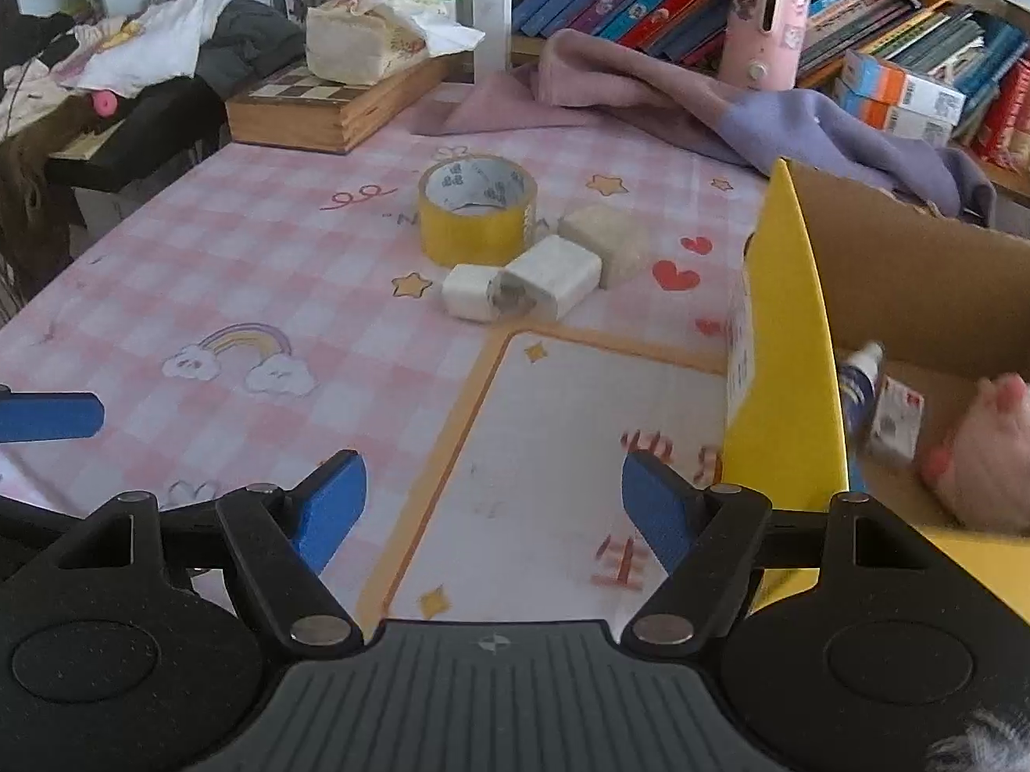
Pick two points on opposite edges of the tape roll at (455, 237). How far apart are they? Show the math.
Actual size: about 7.7 cm
Edges: (419, 212), (535, 210)
Size in pixels = sqrt((535 - 419)^2 + (212 - 210)^2) = 116 px
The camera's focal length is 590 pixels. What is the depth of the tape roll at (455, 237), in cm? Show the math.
Depth = focal length * actual size / size in pixels = 590 * 7.7 / 116 = 39.2 cm
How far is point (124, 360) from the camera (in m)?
0.328
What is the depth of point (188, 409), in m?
0.300
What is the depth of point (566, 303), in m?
0.348
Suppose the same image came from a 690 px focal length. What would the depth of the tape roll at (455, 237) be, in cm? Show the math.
Depth = focal length * actual size / size in pixels = 690 * 7.7 / 116 = 45.8 cm
